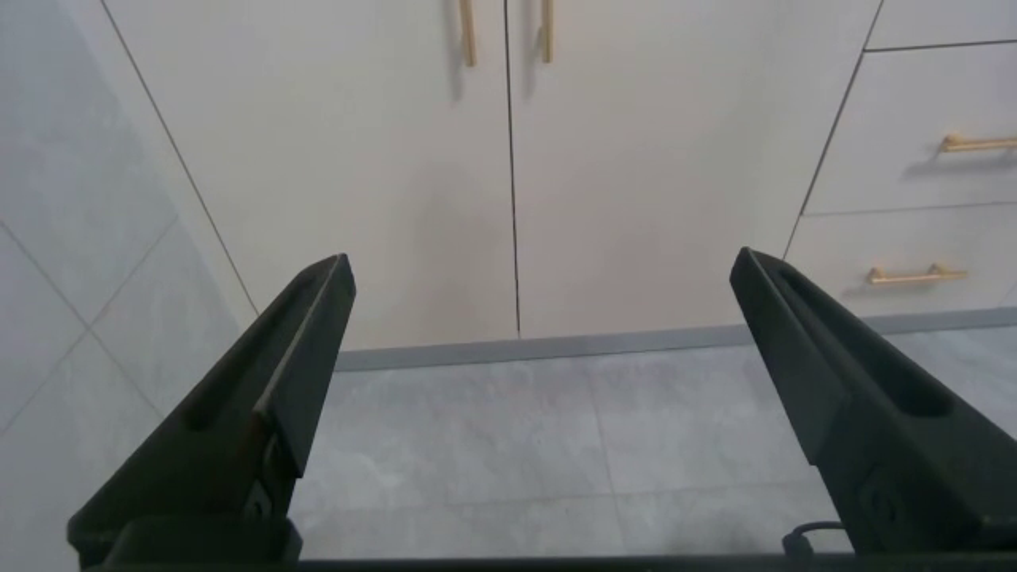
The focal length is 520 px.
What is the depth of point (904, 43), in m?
0.544
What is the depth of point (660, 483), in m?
0.767
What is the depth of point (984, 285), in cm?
82.8
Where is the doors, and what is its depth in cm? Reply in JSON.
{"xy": [398, 175], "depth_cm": 61.6}
